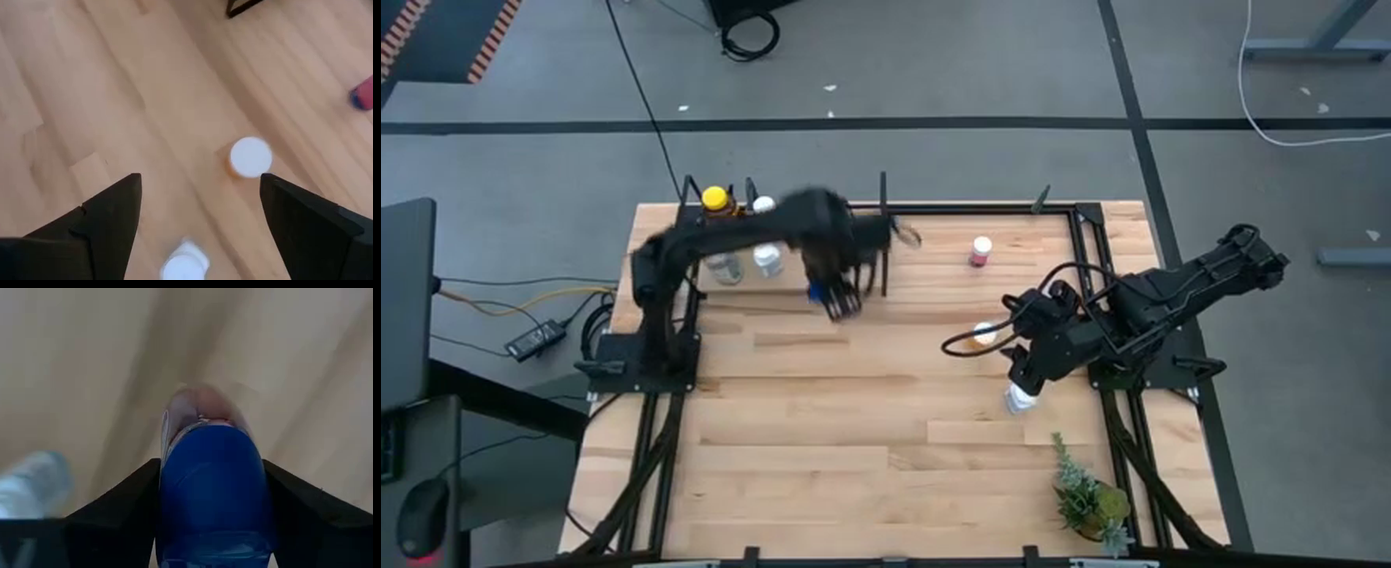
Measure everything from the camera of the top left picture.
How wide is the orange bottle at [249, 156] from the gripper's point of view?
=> 49 mm
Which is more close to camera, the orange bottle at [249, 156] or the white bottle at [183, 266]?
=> the white bottle
